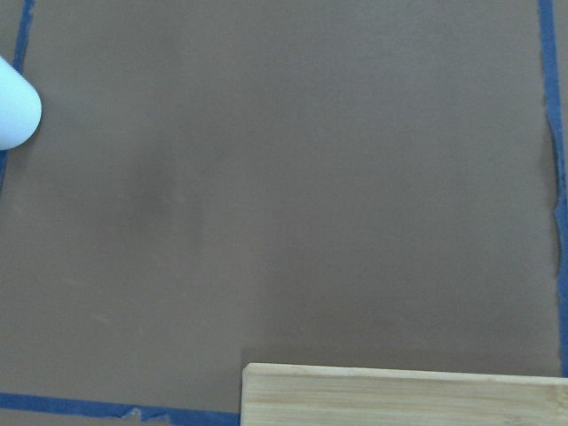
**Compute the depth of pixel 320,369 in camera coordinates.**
253 mm

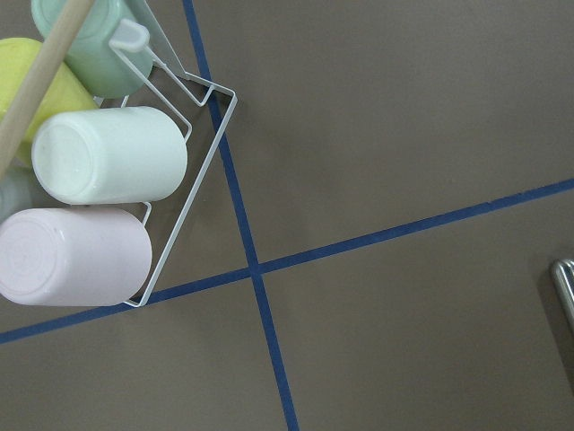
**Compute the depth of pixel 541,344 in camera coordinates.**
384 mm

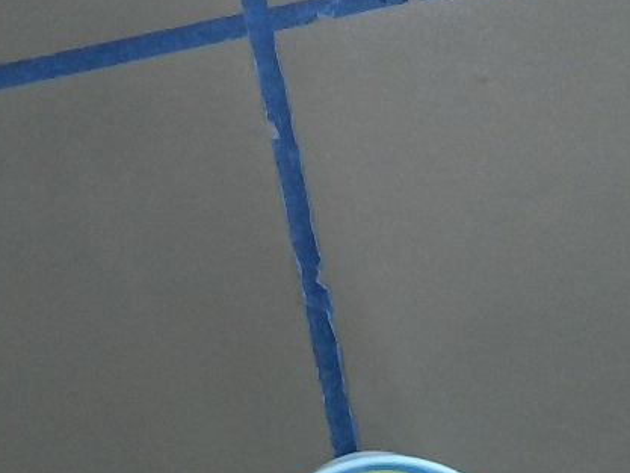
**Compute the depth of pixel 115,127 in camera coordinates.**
269 mm

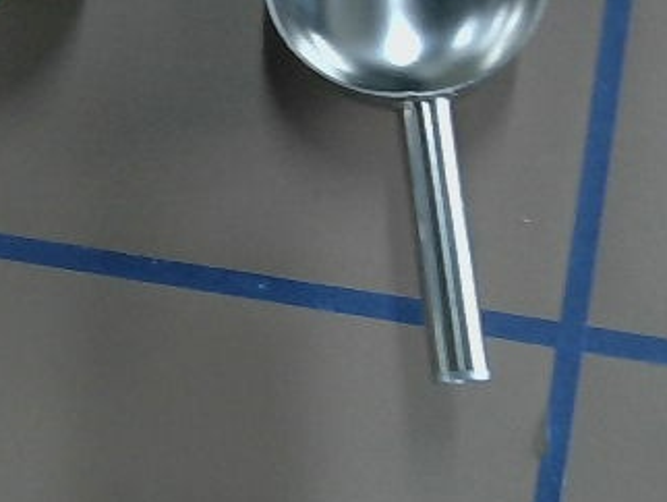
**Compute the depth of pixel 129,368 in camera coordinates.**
375 mm

